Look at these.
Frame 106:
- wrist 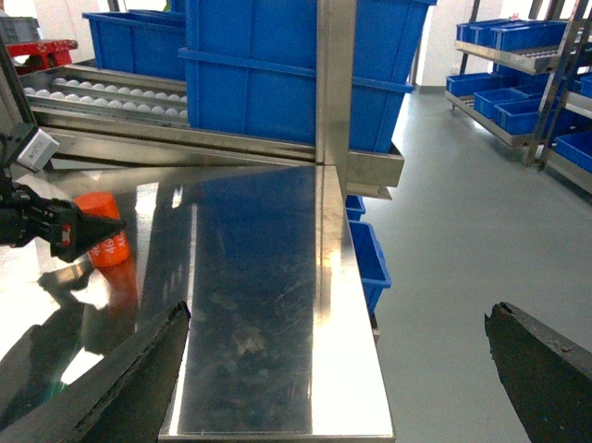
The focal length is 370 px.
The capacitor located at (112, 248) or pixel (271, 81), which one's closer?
The capacitor located at (112, 248).
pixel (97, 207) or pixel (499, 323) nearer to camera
Pixel (499, 323).
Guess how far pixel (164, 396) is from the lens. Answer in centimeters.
8.9cm.
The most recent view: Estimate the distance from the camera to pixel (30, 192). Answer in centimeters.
38.3cm.
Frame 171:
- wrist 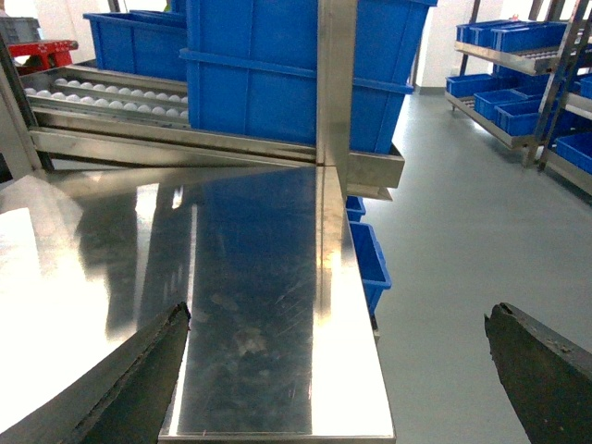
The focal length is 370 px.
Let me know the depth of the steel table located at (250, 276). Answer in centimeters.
44.8cm.
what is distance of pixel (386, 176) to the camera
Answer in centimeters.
83.0cm.
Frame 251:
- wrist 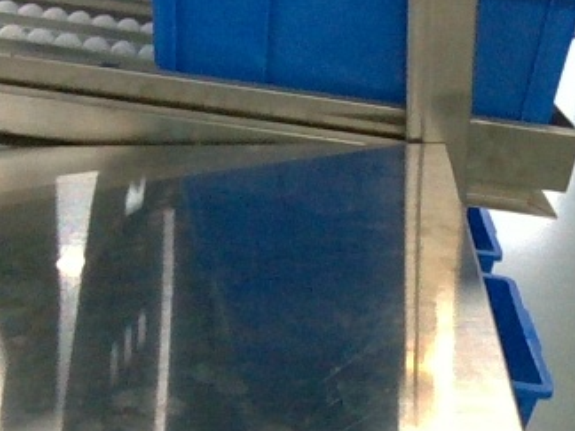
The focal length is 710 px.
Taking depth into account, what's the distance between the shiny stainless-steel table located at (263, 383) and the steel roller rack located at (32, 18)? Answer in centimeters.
90.5cm.
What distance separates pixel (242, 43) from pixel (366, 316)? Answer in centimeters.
47.2cm.
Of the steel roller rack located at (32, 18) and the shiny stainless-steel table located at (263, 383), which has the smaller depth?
The shiny stainless-steel table.
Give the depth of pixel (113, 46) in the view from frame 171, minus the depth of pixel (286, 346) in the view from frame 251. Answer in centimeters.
73.5cm.
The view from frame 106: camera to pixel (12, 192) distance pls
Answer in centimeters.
36.4cm.
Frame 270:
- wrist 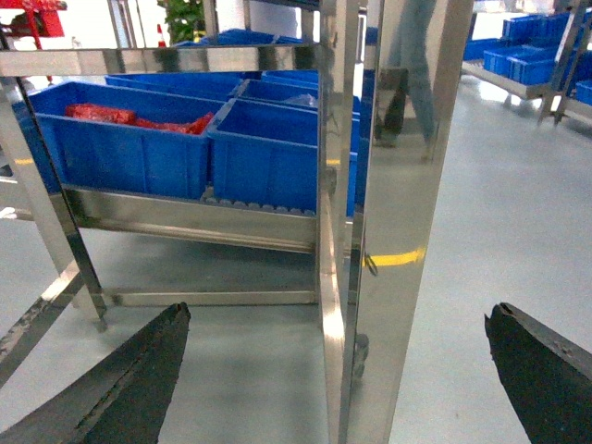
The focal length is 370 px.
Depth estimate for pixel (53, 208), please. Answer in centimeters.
75.2cm.
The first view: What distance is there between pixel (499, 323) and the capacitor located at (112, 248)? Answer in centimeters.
45.9cm.
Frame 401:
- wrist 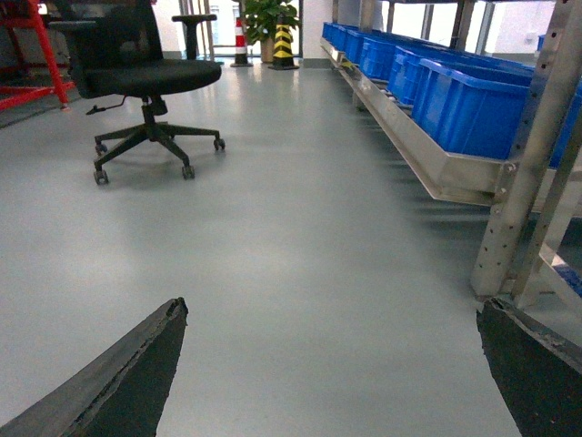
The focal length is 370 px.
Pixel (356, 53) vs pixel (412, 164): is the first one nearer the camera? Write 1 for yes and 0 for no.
0
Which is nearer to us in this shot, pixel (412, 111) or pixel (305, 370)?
Pixel (305, 370).
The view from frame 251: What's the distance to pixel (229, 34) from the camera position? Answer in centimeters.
82.3cm.
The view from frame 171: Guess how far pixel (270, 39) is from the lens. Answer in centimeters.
72.7cm.
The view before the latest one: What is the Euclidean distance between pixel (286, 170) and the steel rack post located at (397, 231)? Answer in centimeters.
70.4cm.
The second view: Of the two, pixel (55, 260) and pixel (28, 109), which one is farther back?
Pixel (28, 109).
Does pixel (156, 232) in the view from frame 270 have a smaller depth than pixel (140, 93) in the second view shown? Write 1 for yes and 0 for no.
1
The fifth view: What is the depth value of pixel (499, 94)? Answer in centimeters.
75.2cm.
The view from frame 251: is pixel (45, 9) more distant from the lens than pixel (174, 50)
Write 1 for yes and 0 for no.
1
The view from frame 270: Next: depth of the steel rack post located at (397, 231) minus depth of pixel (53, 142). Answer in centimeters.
-62.9cm.
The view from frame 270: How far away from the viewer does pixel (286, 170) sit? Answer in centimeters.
89.6cm.
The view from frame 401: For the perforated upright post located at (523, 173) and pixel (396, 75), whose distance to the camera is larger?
Pixel (396, 75).
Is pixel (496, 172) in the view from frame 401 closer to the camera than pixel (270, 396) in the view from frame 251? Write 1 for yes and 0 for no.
0
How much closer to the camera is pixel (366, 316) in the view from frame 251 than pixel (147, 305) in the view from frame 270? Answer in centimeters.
58.7cm.
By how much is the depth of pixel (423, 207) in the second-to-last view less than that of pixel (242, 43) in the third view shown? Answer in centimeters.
61.8cm.
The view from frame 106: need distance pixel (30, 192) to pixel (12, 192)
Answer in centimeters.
1.9cm.
